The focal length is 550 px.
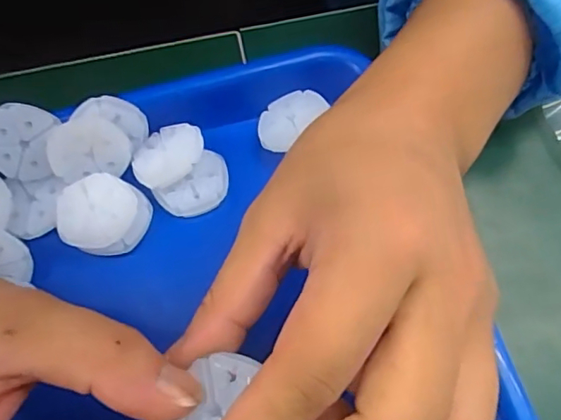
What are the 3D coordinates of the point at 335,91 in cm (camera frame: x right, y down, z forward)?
(2.8, -6.1, 28.2)

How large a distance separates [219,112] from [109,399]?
174 mm

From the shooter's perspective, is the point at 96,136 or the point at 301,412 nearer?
the point at 301,412

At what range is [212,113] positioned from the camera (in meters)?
0.292

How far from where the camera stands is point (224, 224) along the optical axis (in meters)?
0.287

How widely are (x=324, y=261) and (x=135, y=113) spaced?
0.161m

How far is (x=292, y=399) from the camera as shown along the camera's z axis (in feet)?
0.445

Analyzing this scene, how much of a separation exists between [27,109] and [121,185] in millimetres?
57

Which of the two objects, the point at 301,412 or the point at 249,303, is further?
the point at 249,303

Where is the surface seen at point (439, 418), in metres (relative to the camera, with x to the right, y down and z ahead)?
(0.042, 0.055, 0.144)

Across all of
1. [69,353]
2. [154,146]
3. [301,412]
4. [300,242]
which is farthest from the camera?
[154,146]

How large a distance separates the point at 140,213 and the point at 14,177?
0.068m

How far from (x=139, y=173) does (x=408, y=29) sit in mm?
144

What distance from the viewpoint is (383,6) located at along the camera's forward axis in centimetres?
27.8

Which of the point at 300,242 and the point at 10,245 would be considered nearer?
the point at 300,242

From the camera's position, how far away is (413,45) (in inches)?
8.98

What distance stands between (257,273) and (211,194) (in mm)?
99

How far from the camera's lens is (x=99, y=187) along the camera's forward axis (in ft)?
0.872

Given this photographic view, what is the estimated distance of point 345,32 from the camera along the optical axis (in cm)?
30.6

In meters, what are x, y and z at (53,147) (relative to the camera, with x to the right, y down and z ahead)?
(-0.108, -0.030, 0.260)

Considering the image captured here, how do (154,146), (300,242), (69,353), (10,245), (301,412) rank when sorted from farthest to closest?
(154,146) → (10,245) → (300,242) → (69,353) → (301,412)

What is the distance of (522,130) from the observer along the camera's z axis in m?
0.289

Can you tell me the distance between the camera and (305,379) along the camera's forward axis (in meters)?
0.135
